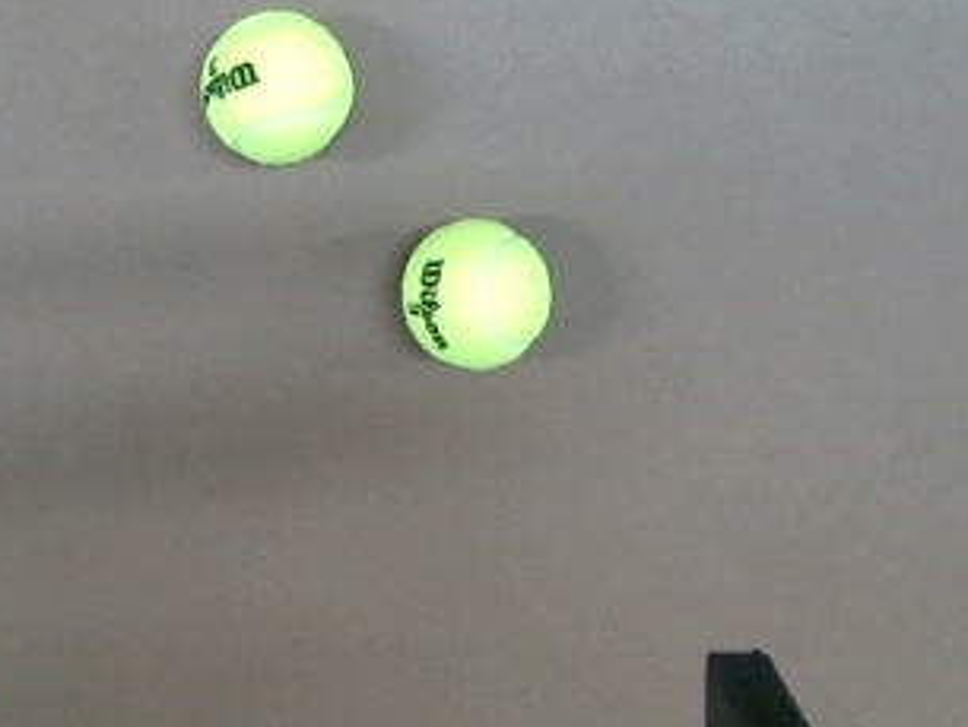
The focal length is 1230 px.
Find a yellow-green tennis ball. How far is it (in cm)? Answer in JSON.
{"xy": [477, 290], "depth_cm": 53.7}
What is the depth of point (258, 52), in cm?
52.5
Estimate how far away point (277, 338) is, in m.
0.61
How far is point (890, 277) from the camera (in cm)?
59.1
